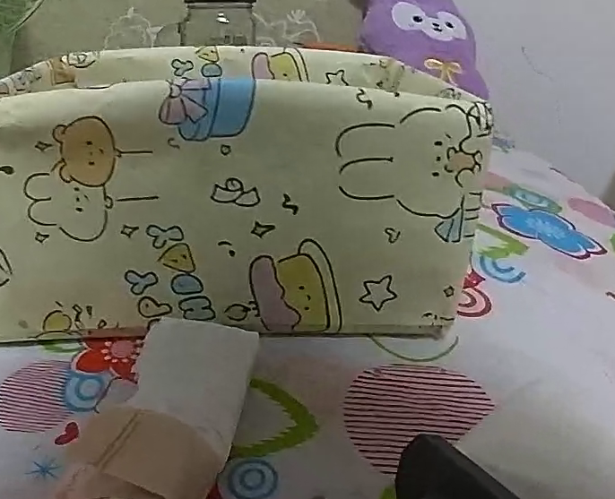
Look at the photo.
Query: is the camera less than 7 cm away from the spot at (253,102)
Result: Nope
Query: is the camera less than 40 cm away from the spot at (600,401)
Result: Yep
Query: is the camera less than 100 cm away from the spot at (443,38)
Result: Yep
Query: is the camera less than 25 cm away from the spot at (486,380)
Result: Yep
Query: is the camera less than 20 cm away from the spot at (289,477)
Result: Yep
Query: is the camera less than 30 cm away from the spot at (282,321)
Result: Yep
